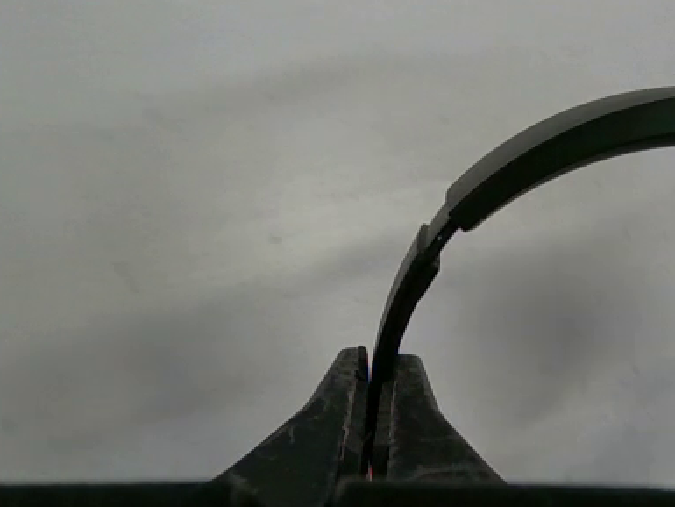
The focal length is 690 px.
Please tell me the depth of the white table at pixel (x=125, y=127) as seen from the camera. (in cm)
25.5

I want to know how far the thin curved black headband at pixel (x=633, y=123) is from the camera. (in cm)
10.8

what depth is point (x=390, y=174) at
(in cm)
26.6

